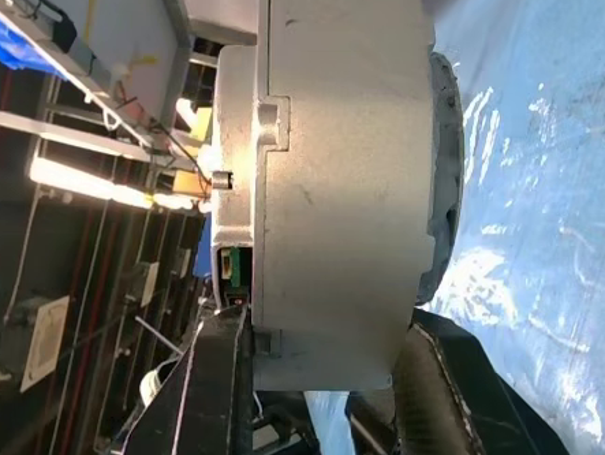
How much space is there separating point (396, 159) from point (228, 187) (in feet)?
0.092

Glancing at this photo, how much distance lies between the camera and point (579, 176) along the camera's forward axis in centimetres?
27.6

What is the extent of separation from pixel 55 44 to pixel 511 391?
59.9 cm

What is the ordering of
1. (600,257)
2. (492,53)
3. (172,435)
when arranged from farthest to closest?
(492,53) > (600,257) > (172,435)

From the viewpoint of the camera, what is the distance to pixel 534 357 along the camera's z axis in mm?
261

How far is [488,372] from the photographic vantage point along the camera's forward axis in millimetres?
74

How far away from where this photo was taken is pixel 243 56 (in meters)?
0.099

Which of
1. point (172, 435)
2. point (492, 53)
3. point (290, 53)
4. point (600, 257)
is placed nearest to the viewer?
point (172, 435)

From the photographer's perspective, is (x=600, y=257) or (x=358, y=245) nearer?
(x=358, y=245)

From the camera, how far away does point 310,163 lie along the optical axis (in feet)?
0.265

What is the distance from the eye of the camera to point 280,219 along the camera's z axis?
0.081 m

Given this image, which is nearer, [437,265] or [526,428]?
[526,428]

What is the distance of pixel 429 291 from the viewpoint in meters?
0.099

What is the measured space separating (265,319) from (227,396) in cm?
2.1

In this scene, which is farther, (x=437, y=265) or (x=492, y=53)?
(x=492, y=53)

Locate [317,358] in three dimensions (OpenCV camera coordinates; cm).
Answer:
(0.3, 2.3, 9.2)

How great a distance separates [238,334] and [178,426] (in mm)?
21

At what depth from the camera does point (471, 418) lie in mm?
66

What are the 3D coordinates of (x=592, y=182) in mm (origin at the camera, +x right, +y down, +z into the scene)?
(135, -21, 265)

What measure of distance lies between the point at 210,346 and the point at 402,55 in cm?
5.3

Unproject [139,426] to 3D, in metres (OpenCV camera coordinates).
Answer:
(-0.021, 0.025, 0.066)

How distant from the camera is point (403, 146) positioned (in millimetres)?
81
